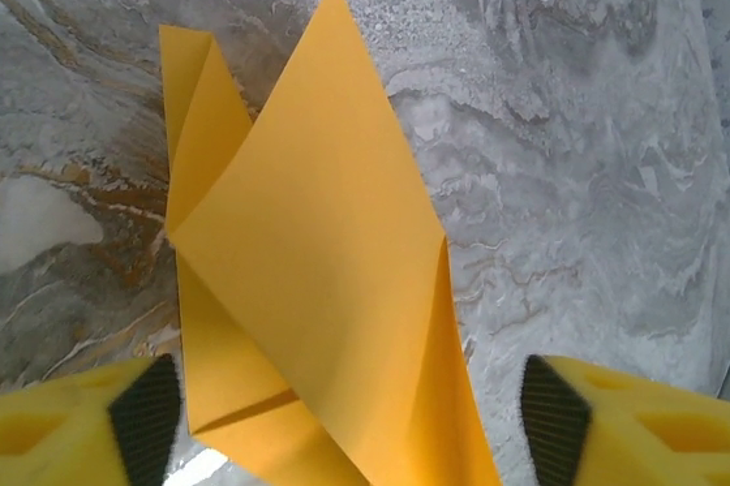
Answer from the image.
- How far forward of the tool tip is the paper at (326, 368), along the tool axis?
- 0.3 in
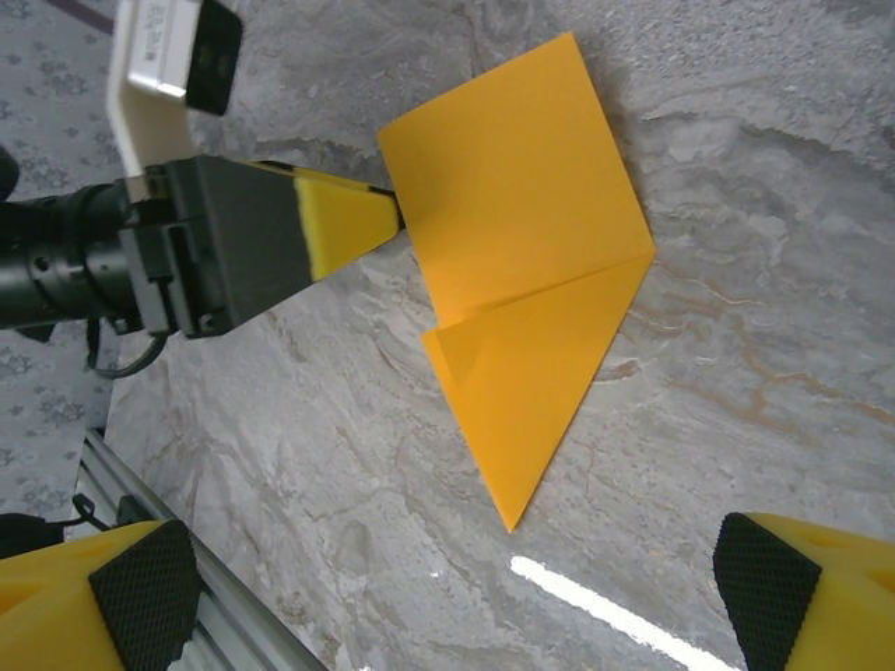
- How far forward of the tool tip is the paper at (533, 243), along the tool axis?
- 6.0 in
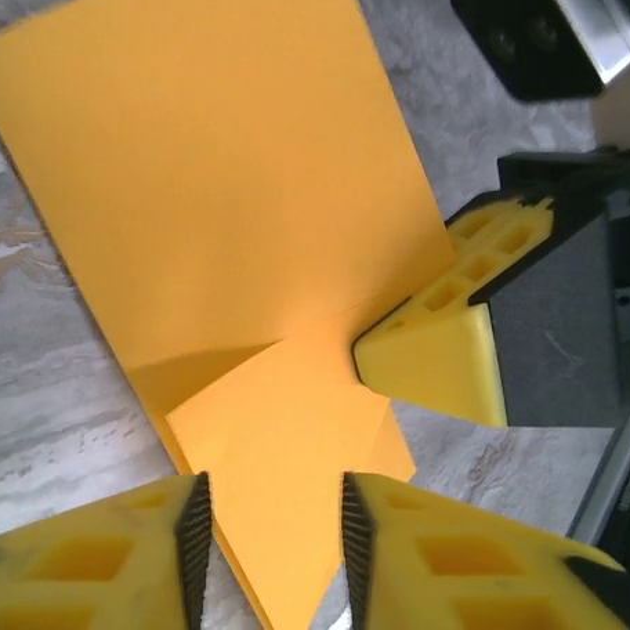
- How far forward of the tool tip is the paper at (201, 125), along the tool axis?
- 2.7 in
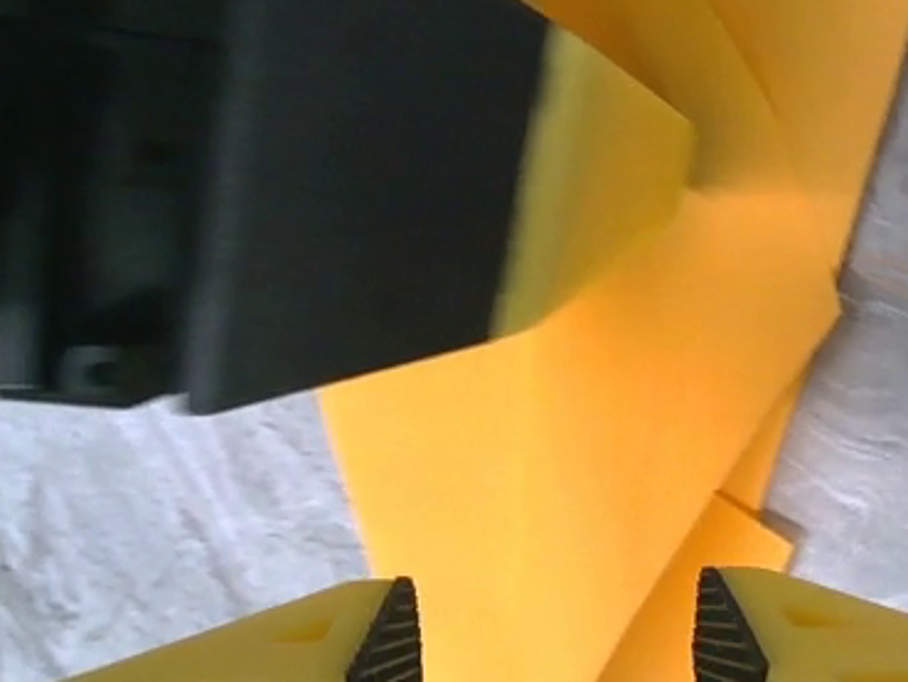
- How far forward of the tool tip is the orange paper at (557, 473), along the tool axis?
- 2.4 in
